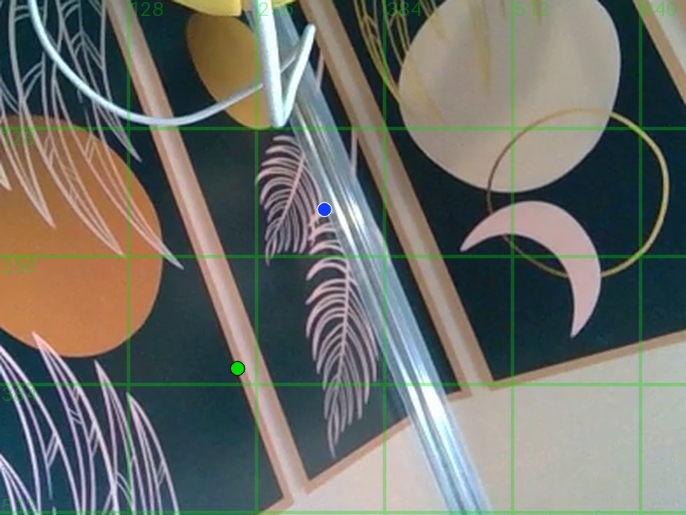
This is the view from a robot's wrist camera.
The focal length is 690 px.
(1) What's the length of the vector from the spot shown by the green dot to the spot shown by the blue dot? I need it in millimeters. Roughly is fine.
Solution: 299 mm
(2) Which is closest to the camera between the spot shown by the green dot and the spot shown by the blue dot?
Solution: the spot shown by the green dot
